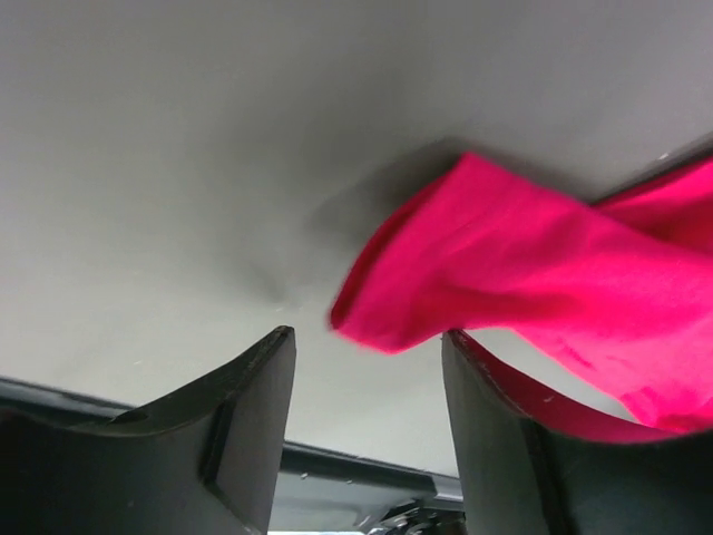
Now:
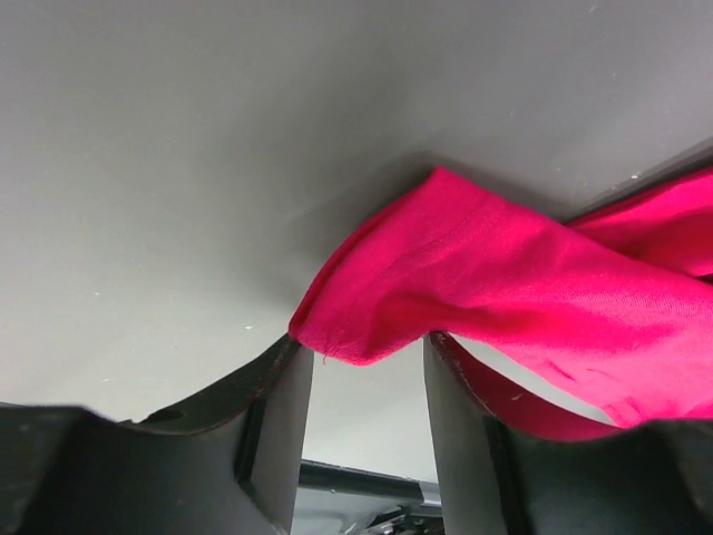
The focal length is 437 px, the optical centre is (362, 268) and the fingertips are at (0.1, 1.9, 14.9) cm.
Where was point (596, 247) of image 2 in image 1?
[623, 230]
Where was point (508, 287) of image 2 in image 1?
[536, 271]
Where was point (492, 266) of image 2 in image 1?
[521, 252]
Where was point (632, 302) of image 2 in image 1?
[658, 284]
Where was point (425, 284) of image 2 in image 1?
[456, 271]
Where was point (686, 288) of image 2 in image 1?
out of view
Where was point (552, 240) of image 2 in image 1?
[578, 223]
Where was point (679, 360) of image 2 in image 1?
[698, 347]
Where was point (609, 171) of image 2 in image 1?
[637, 151]
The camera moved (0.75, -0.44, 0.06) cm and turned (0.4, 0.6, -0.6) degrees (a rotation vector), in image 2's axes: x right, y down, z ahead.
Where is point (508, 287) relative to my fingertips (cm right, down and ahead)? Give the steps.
Same point in image 1: (536, 271)
Lens distortion: small
Without the rotation = (536, 271) rotated by (-0.4, -0.6, 0.6) degrees = (531, 276)
Parallax in x = 531 - 508 = 23 px
Pixels from centre = 531 - 362 = 169 px
Depth = (focal length * move right - pixels from centre * move ahead) / parallax = (437 * 0.75 - 169 * 0.06) / 23 = (327.75 - 10.14) / 23 = 317.61 / 23 = 13.8 cm
Right of the camera = (x - centre x) * depth / focal length = (508 - 362) * 13.8 / 437 = 4.6 cm
Down from the camera = (y - centre y) * depth / focal length = (287 - 268) * 13.8 / 437 = 0.6 cm
Offset = (right, down, depth) - fingertips = (4.6, 0.6, 13.8) - (0.1, 1.9, 14.9) = (4.5, -1.3, -1.1) cm
Would closing now pinch that exact spot? maybe
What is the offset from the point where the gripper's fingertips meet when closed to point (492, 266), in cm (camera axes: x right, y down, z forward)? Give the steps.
Same point in image 1: (521, 252)
Lens distortion: small
Without the rotation = (521, 252) rotated by (-0.4, -0.6, 0.6) degrees = (516, 257)
Parallax in x = 516 - 492 = 24 px
Pixels from centre = 516 - 362 = 154 px
Depth = (focal length * move right - pixels from centre * move ahead) / parallax = (437 * 0.75 - 154 * 0.06) / 24 = (327.75 - 9.24) / 24 = 318.51 / 24 = 13.3 cm
Right of the camera = (x - centre x) * depth / focal length = (492 - 362) * 13.3 / 437 = 4.0 cm
Down from the camera = (y - centre y) * depth / focal length = (266 - 268) * 13.3 / 437 = -0.1 cm
Offset = (right, down, depth) - fingertips = (4.0, -0.1, 13.3) - (0.1, 1.9, 14.9) = (3.9, -2.0, -1.6) cm
Would closing now pinch that exact spot? no
